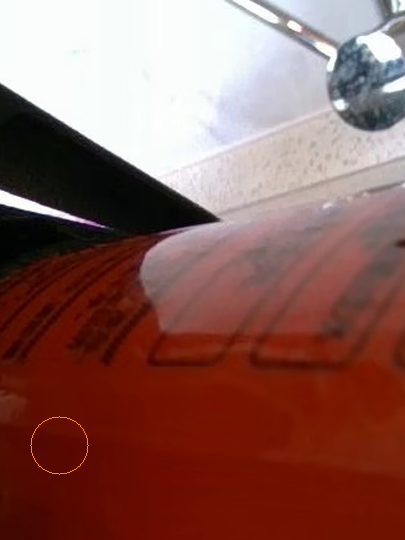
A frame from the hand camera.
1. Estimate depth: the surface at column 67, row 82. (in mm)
663 mm.
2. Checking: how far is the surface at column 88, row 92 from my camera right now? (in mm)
655 mm.
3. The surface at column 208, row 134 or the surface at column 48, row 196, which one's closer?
The surface at column 48, row 196.
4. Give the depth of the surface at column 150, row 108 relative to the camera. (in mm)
627 mm.
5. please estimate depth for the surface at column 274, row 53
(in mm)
550 mm.
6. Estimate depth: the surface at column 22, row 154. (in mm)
85 mm.
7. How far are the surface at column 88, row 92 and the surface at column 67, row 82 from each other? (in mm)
22 mm.
